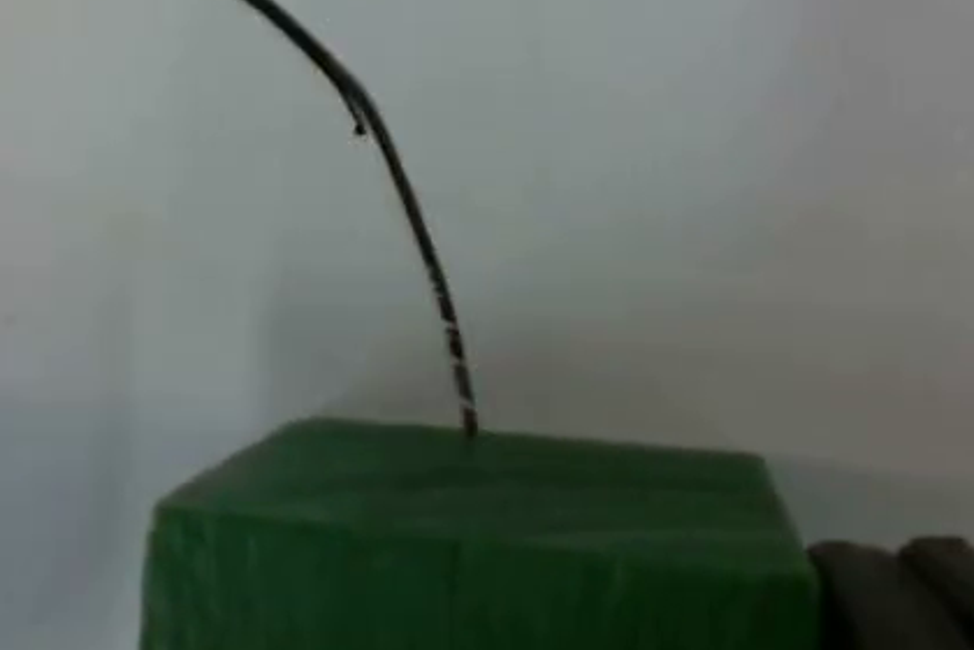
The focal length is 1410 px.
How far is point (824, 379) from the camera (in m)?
0.15
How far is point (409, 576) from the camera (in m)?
0.11
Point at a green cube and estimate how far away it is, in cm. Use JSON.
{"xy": [386, 604], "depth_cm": 11.0}
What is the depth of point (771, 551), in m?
0.11
